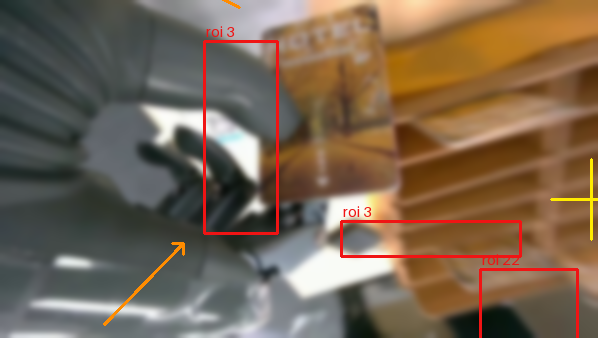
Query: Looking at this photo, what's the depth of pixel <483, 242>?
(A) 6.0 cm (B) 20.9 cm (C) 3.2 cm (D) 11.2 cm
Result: B
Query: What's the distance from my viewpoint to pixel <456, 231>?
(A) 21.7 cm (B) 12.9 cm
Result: A
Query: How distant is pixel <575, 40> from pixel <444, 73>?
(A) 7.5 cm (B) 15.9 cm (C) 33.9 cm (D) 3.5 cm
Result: A
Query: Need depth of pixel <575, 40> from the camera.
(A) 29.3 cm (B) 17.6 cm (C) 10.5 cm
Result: B
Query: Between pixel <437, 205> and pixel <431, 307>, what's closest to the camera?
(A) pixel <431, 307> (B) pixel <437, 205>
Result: B
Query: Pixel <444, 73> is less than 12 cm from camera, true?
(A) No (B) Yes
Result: A
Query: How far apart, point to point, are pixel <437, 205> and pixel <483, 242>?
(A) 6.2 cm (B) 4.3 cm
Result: B
